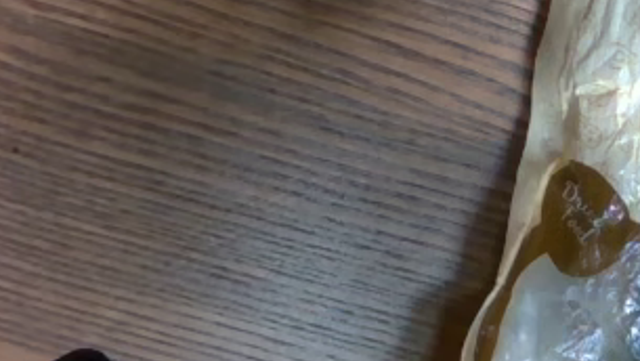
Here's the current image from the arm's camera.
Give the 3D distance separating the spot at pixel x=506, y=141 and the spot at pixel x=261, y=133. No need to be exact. Roughly 6 centimeters
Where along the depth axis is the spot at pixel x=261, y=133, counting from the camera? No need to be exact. Roughly 16 centimeters
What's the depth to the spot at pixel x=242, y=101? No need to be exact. Roughly 16 centimeters
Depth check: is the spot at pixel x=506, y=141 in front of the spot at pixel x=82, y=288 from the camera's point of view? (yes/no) Yes
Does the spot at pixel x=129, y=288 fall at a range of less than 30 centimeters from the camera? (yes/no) Yes
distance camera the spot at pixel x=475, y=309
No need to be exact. Roughly 17 centimeters
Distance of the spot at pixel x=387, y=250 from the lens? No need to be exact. Roughly 17 centimeters
